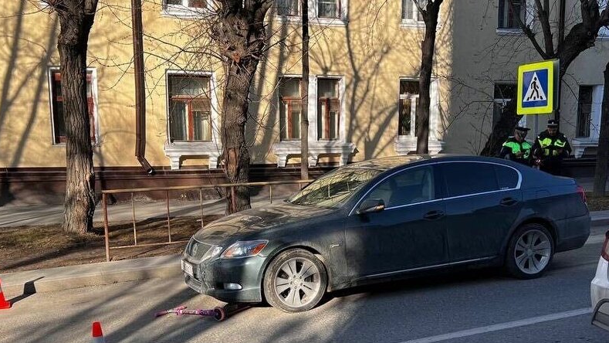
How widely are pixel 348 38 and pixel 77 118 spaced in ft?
29.0

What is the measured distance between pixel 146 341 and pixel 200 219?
5984 millimetres

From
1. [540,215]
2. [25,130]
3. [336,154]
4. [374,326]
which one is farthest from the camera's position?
[336,154]

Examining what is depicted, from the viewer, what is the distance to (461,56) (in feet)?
56.1

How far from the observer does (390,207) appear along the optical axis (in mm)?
5915

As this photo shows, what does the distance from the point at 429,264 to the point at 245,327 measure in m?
2.14

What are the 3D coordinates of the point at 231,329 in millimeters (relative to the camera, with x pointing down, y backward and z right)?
(1473, -5084, -679)

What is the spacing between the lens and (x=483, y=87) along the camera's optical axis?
17379 millimetres

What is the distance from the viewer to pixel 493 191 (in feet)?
21.2

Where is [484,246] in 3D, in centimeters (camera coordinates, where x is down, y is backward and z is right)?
(84, -628, 200)

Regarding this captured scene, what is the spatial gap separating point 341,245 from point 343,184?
3.20 feet

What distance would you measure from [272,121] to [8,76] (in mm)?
6735

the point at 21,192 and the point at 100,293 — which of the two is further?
the point at 21,192

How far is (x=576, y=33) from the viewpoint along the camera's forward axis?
42.3 ft

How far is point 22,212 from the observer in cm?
1229

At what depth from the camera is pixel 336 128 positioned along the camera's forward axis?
52.8 ft

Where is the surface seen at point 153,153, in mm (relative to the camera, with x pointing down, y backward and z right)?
(-475, -14365, -3989)

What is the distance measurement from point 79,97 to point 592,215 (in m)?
9.86

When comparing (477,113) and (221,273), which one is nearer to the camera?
(221,273)

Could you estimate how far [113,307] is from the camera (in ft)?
19.8

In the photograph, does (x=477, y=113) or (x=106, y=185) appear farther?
(x=477, y=113)

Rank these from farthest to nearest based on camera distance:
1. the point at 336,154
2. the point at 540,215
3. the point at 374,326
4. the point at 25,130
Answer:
the point at 336,154 → the point at 25,130 → the point at 540,215 → the point at 374,326

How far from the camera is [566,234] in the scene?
6.80 meters
